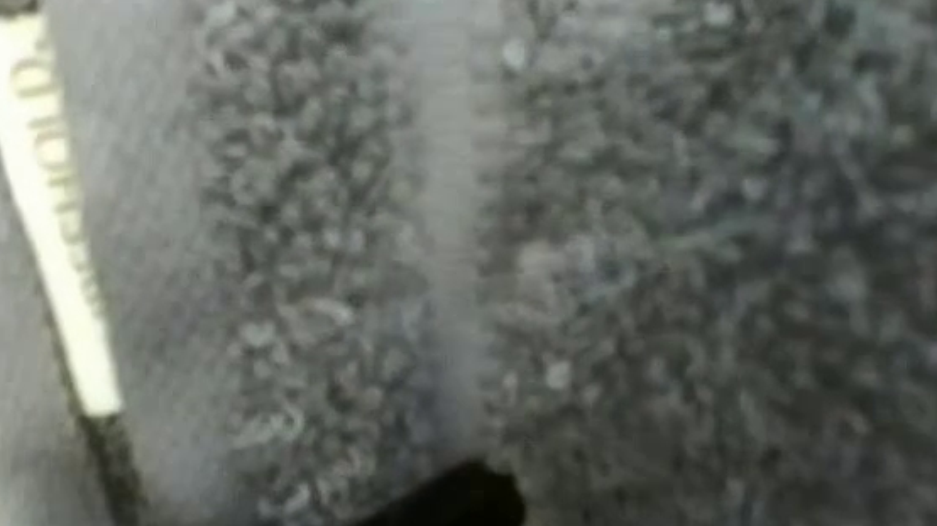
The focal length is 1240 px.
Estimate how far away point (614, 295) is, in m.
0.109
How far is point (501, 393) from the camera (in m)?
0.120
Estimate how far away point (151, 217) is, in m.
0.120
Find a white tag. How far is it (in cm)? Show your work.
Pixel: (14, 58)
Endpoints: (2, 18), (112, 414)
Size in the image = sqrt((112 - 2)^2 + (414 - 18)^2) = 411 px
Actual size: about 4.1 cm
Depth = focal length * actual size / size in the image = 1240 * 4.1 / 411 = 12.4 cm
